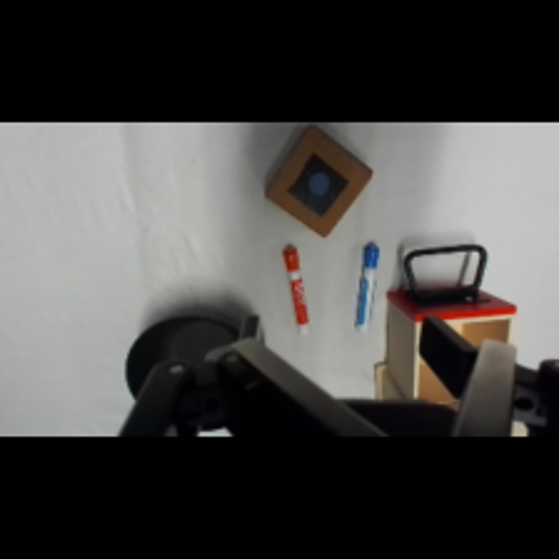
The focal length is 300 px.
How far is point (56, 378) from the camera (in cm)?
45.7
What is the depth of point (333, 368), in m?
0.476
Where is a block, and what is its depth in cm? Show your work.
Location: (318, 180)
Edge pixels: (293, 216), (343, 147)
Span in the image = sqrt((343 - 293)^2 + (216 - 147)^2) = 85 px
Real span: about 9.1 cm
Distance from the camera = focal length * real span / span in the image = 300 * 9.1 / 85 = 32.1 cm
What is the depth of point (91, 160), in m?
0.354
